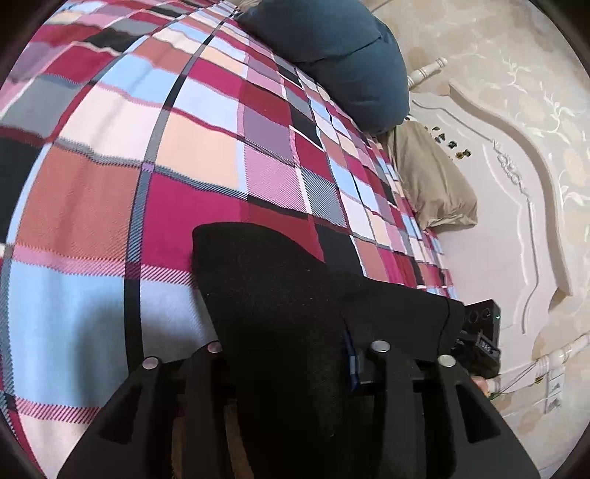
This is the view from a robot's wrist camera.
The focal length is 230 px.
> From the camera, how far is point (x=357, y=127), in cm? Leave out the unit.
54.2
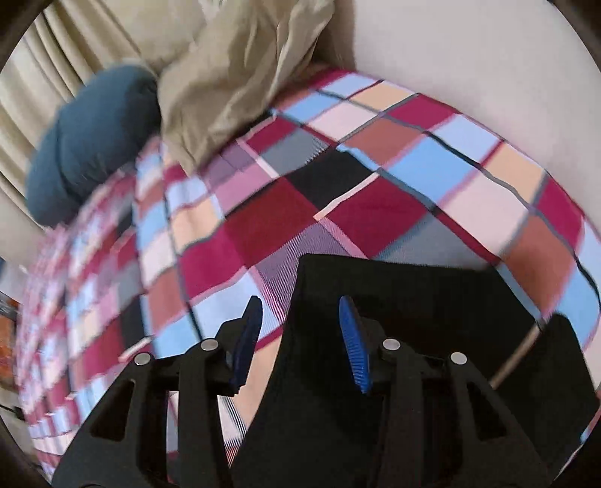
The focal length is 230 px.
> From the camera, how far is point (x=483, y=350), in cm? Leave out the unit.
9.8
